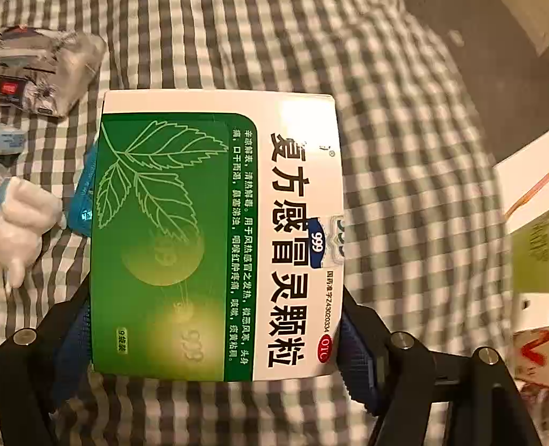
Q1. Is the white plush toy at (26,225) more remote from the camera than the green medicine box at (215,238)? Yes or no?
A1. yes

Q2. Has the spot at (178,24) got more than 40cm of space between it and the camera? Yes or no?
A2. no

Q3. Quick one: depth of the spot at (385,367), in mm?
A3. 78mm

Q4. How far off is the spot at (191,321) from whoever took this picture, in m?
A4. 0.088m

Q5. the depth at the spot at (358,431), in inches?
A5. 6.9in

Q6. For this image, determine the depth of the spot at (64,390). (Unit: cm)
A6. 6.5cm

